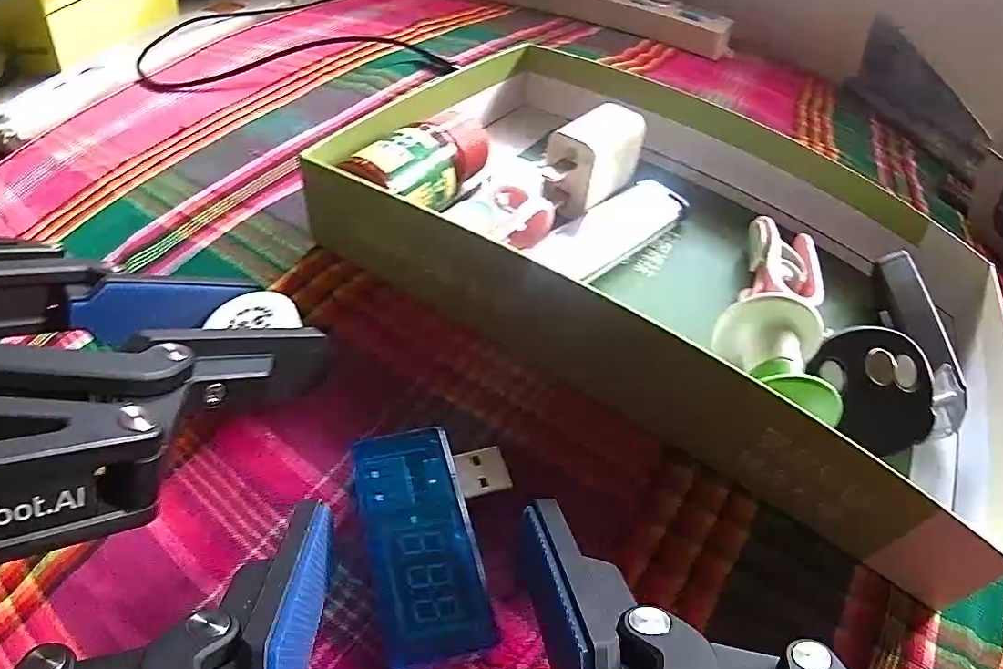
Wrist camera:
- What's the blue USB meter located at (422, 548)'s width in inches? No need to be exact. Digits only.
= 1
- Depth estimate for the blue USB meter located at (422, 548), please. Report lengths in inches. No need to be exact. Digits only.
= 4
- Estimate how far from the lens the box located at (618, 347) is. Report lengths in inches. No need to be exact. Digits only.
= 5
